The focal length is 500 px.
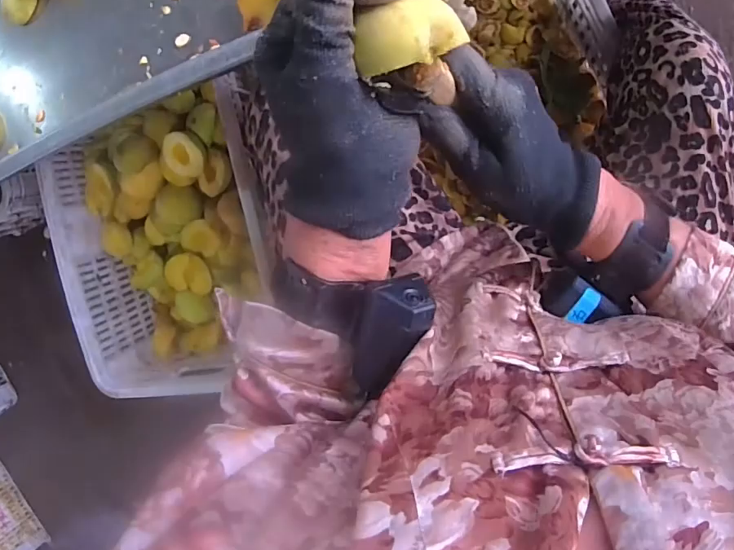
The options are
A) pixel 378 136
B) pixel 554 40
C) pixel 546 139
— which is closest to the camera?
pixel 378 136

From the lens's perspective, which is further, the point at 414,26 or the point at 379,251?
the point at 379,251

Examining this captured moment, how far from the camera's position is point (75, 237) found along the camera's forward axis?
687mm

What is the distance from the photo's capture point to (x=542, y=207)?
10.97 inches

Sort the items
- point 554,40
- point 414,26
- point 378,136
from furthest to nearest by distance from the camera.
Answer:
point 554,40, point 378,136, point 414,26

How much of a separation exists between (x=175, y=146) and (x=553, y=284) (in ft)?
1.665

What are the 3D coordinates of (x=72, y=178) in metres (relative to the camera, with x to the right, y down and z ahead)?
(-0.467, -0.142, 0.688)

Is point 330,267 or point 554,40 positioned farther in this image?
point 554,40

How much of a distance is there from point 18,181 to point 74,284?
0.224m

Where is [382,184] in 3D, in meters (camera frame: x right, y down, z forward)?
(0.008, -0.046, 0.251)

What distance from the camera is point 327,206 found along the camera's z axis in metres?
0.250

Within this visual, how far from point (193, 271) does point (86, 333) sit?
0.203 m

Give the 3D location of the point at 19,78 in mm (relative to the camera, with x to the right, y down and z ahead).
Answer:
(-443, -237, 488)

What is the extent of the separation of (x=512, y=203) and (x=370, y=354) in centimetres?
11.6

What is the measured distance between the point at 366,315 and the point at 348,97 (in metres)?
0.115

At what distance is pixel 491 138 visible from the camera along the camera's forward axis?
0.258 meters

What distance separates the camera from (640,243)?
275 millimetres

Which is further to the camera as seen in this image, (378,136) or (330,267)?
(330,267)

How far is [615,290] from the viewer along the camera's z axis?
0.299 meters

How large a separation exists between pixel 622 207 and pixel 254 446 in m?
0.256

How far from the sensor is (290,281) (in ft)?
0.901

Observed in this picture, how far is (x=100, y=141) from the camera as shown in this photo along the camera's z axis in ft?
2.263

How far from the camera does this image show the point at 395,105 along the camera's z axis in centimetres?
23.9
